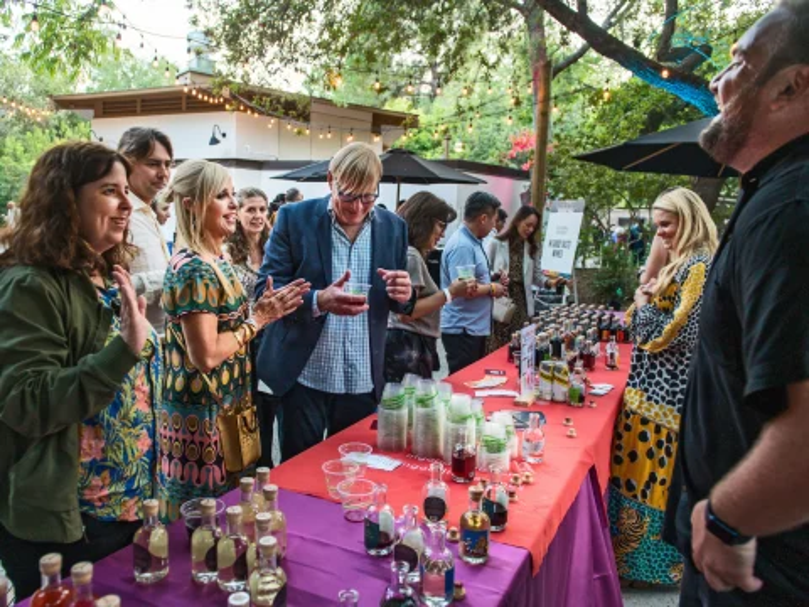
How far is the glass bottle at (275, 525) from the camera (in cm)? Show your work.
Endpoints: (265, 484), (282, 558)
Physical size ≈ 18.1 cm
Size in pixels = √((282 - 265)² + (558 - 484)²) = 76 px
Focal length ≈ 590 px
Depth = focal length · physical size / size in pixels = 590 · 18.1 / 76 = 140.5 cm
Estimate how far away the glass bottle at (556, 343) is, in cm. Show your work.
Endpoints: (558, 327), (555, 359)
Physical size ≈ 17.3 cm
Size in pixels = √((558 - 555)² + (359 - 327)²) = 32 px
Depth = focal length · physical size / size in pixels = 590 · 17.3 / 32 = 319.0 cm
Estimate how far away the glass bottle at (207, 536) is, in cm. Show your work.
Endpoints: (208, 497), (201, 584)
Physical size ≈ 19.2 cm
Size in pixels = √((208 - 201)² + (584 - 497)²) = 87 px
Depth = focal length · physical size / size in pixels = 590 · 19.2 / 87 = 130.2 cm
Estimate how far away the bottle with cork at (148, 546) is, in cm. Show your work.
Endpoints: (151, 498), (150, 583)
Physical size ≈ 18.5 cm
Size in pixels = √((151 - 150)² + (583 - 498)²) = 85 px
Depth = focal length · physical size / size in pixels = 590 · 18.5 / 85 = 128.4 cm
